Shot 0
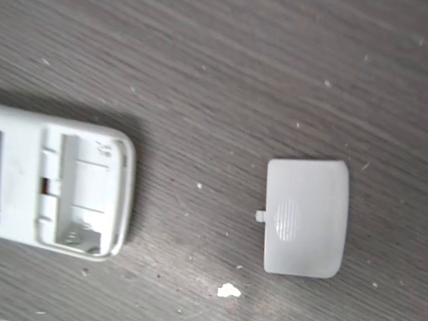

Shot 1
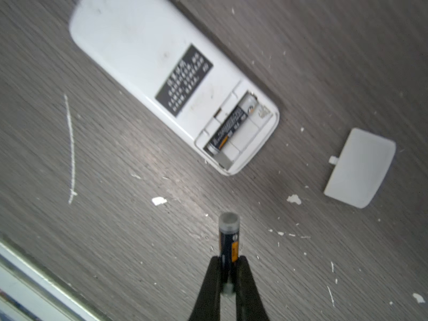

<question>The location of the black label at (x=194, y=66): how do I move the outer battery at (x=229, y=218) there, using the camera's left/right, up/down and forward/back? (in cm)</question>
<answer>2.1 centimetres left, 7.5 centimetres up, 2.7 centimetres forward</answer>
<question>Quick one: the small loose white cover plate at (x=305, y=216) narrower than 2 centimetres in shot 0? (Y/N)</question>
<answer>N</answer>
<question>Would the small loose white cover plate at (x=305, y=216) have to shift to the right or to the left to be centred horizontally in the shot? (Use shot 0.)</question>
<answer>left</answer>
